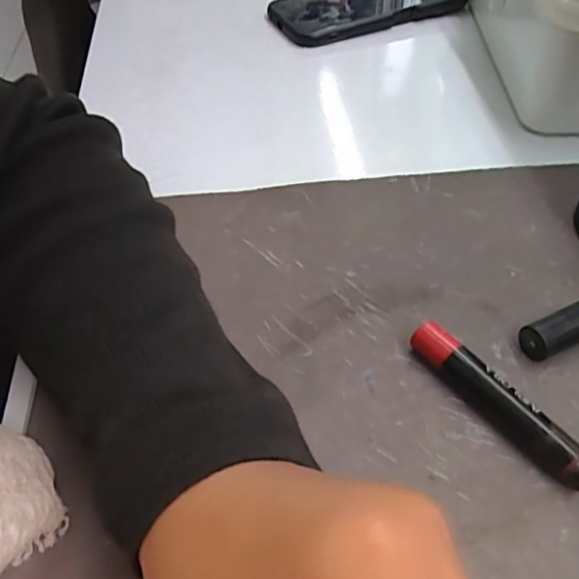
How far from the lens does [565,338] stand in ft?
0.786

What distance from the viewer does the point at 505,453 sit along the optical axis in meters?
0.214

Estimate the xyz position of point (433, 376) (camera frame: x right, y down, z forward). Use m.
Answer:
(0.066, 0.040, 0.238)

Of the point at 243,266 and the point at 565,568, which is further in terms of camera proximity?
the point at 243,266

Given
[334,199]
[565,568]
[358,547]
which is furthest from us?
[334,199]

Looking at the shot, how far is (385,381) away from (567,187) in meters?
0.184

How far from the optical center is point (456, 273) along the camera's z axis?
0.929ft

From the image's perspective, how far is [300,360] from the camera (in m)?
0.247

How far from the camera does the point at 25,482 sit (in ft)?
0.614

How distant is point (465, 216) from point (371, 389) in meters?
0.137

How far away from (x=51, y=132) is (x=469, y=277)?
0.215 metres

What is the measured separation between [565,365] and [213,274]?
180 millimetres

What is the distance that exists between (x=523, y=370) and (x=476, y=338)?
0.083 feet

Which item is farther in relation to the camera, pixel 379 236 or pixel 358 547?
pixel 379 236

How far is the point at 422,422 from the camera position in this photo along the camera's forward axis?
22.3 centimetres

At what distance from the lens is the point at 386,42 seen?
1.635ft

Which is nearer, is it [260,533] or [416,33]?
[260,533]

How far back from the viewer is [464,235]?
0.300 meters

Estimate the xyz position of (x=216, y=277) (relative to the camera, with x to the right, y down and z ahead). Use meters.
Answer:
(-0.040, -0.006, 0.281)

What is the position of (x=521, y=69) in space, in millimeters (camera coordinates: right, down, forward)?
(169, -159, 394)

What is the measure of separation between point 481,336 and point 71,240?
190 mm

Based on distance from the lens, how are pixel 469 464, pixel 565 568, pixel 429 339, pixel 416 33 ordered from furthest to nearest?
pixel 416 33 → pixel 429 339 → pixel 469 464 → pixel 565 568

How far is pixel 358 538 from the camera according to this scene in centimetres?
10.1
